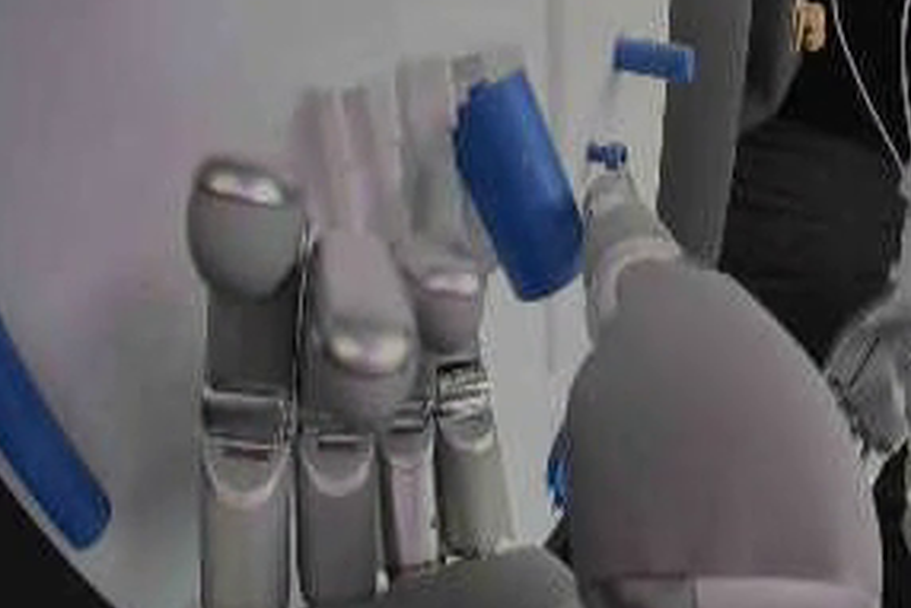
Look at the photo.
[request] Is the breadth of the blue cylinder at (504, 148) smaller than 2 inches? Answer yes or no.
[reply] yes
